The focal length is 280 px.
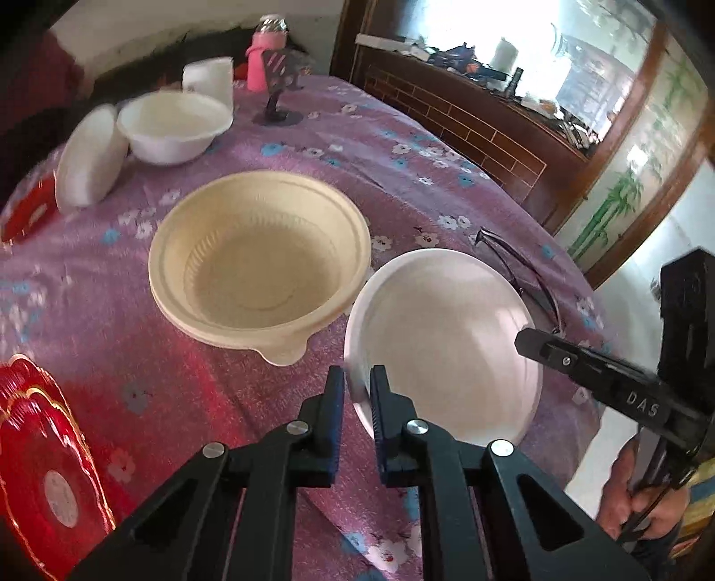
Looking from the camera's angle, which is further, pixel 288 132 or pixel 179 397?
pixel 288 132

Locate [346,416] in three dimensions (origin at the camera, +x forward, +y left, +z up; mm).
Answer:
(156, 6, -70)

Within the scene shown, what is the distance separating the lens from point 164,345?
153 mm

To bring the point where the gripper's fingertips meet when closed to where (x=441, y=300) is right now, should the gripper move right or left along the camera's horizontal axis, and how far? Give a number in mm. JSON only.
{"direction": "right", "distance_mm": 53}

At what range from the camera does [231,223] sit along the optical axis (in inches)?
7.89

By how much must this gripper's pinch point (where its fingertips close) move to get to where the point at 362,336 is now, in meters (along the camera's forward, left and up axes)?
(0.001, -0.003, 0.018)

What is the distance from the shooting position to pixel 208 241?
7.46 inches

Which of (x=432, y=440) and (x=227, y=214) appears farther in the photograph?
(x=227, y=214)

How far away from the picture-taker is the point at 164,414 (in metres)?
0.130

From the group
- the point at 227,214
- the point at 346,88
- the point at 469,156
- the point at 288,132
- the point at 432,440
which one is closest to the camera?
the point at 432,440

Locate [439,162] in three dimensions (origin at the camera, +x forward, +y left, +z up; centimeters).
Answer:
(34.1, -11.7, 19.6)

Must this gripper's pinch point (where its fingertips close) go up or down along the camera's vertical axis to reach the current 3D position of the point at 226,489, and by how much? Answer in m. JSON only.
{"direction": "down", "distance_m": 0.019}

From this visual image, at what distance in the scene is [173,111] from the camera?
0.237 m

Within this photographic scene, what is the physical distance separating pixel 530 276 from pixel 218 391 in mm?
316

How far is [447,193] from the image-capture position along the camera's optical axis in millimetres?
316

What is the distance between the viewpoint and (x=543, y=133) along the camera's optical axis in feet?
1.962

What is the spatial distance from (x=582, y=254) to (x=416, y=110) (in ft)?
2.866

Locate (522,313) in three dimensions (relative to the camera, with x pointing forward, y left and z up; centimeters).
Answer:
(16.0, -11.1, -0.9)

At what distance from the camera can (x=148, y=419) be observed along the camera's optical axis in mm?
124

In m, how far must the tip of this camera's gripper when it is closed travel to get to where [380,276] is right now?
0.051

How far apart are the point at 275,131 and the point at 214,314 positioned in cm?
30.1

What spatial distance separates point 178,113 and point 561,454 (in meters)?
0.564

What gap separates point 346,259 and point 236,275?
85 mm

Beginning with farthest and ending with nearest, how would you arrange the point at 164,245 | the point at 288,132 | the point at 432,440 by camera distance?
the point at 288,132, the point at 164,245, the point at 432,440

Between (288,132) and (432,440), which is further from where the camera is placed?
(288,132)

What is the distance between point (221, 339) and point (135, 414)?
0.095m

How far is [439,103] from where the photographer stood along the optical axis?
2.666ft
